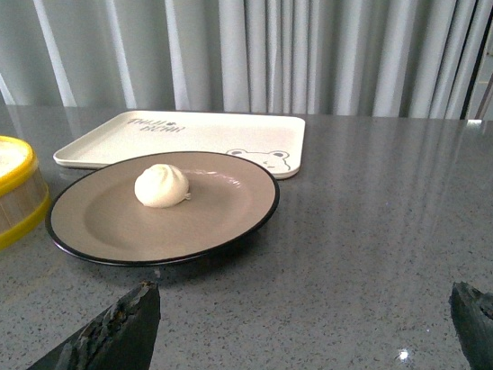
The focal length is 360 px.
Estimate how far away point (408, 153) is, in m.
0.60
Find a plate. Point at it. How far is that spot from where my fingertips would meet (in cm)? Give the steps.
Where the fingertips would meet: at (296, 292), depth ≈ 10.0 cm
Plate: at (97, 221), depth ≈ 35.4 cm
Forward = object depth - fingertip depth = 35.4 - 10.0 = 25.4 cm
Right of the fingertips ≈ -17.7 cm
Down from the fingertips ≈ -1.3 cm
Distance = √(forward² + right² + down²) = √(25.4² + (-17.7)² + (-1.3)²) = 31.0 cm
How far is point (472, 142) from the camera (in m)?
0.64
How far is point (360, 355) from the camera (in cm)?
25.5
